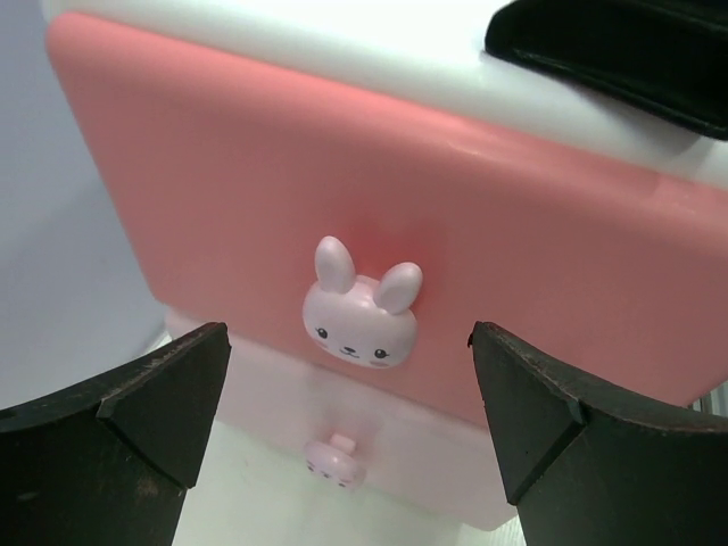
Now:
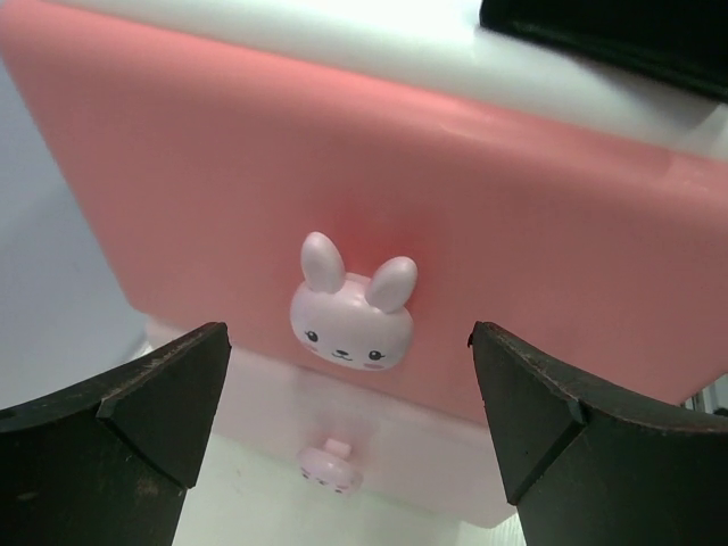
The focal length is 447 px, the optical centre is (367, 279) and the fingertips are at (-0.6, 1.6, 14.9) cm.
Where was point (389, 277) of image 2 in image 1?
[396, 281]
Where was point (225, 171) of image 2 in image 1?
[247, 176]
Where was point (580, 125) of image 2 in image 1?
[579, 148]
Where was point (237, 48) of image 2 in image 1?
[258, 64]
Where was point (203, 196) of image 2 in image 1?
[225, 198]
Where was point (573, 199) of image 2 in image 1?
[572, 216]
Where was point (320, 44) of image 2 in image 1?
[337, 64]
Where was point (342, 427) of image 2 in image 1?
[349, 422]
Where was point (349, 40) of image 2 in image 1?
[365, 61]
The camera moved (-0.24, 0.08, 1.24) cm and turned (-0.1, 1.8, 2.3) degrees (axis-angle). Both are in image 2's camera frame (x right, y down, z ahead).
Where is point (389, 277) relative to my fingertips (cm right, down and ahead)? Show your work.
Match in image 1: (396, 281)
Lens distortion: small
Corrected for the turn = (396, 281) rotated by (0.1, -1.8, -2.3) degrees = (382, 279)
Shift in x = 382 - 389 = -7 px, too small to triangulate
Depth ~ 16.6 cm
Right of the camera = (x - centre x) * depth / focal length = (389 - 367) * 16.6 / 447 = 0.8 cm
Down from the camera = (y - centre y) * depth / focal length = (277 - 279) * 16.6 / 447 = -0.1 cm
From the fingertips = (right, down, depth) - fingertips = (0.8, -0.1, 16.6) - (-0.6, 1.6, 14.9) = (1.4, -1.7, 1.7) cm
Would the fingertips close on that exact spot? no
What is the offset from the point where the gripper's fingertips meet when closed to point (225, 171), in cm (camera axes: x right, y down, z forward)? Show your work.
Match in image 1: (247, 176)
Lens distortion: small
Corrected for the turn = (247, 176) rotated by (0.1, -1.8, -2.3) degrees = (228, 179)
Shift in y = 179 - 171 = 8 px, too small to triangulate
Depth ~ 17.6 cm
Right of the camera = (x - centre x) * depth / focal length = (225 - 367) * 17.6 / 447 = -5.6 cm
Down from the camera = (y - centre y) * depth / focal length = (171 - 279) * 17.6 / 447 = -4.3 cm
From the fingertips = (right, down, depth) - fingertips = (-5.6, -4.3, 17.6) - (-0.6, 1.6, 14.9) = (-5.0, -5.9, 2.7) cm
Would the fingertips close on that exact spot? no
